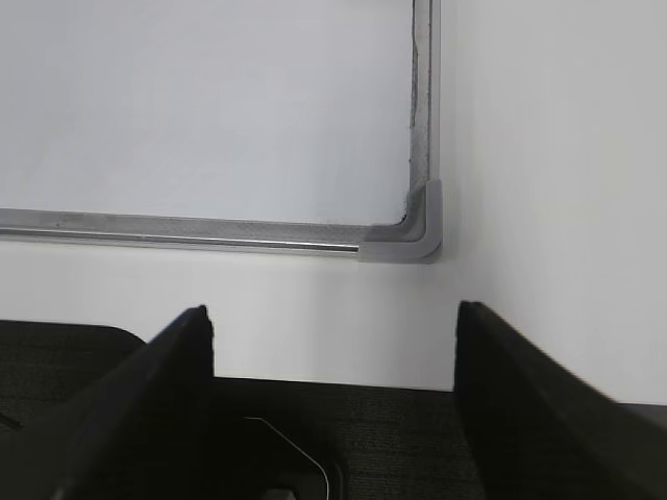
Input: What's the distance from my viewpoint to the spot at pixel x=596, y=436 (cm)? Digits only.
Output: 6.8
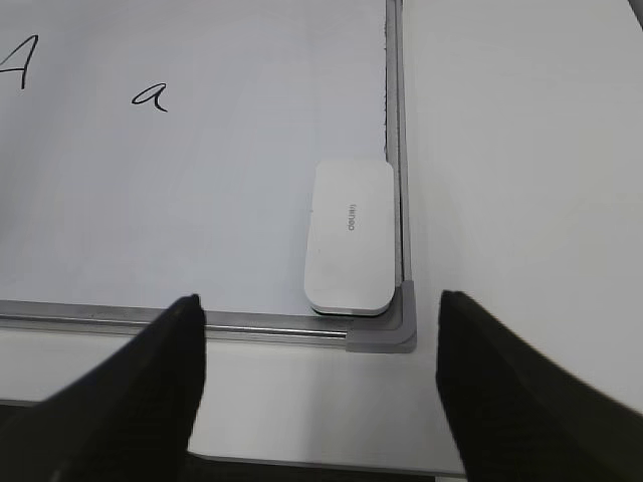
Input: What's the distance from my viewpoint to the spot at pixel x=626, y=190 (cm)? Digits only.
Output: 40.0
